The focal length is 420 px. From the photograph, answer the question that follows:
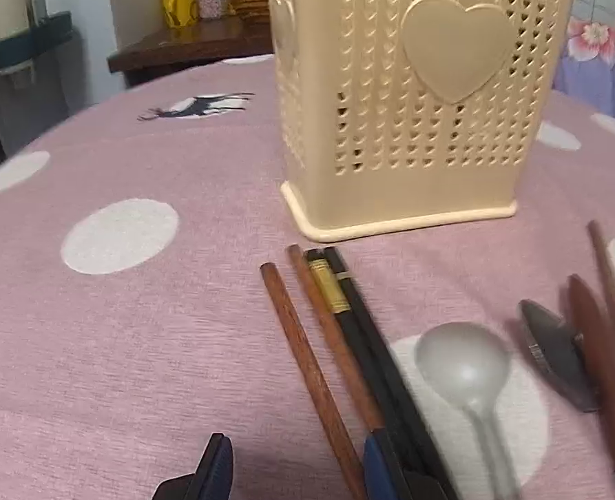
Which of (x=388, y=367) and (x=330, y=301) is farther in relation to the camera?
(x=330, y=301)

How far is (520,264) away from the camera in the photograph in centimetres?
19.6

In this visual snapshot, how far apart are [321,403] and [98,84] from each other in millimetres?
932

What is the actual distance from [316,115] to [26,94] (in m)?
0.811

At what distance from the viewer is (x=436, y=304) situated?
0.174m

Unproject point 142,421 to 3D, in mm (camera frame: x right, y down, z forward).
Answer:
(-59, 58, 131)

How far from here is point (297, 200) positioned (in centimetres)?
22.4

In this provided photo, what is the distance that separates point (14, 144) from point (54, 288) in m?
0.700

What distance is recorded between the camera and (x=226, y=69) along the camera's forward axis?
0.486 metres

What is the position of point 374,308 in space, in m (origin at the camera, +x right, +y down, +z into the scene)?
(0.028, 0.024, 0.173)

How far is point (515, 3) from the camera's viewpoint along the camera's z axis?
0.146 metres

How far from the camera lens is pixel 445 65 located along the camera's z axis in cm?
16.2

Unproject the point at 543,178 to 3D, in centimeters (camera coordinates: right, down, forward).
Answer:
(17.0, -5.9, 27.3)

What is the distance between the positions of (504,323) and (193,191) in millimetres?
188

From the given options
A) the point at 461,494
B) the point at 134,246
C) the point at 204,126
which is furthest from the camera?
the point at 204,126

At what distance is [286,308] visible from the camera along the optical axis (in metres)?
0.169

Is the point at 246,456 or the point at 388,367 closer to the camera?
the point at 246,456

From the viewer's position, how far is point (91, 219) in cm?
23.6

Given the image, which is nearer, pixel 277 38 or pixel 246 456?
pixel 246 456

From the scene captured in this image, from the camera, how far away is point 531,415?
0.130 meters

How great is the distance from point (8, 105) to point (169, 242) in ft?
2.346

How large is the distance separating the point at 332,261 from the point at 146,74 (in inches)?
31.06

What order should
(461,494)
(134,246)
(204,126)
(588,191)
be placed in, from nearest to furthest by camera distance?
1. (461,494)
2. (134,246)
3. (588,191)
4. (204,126)
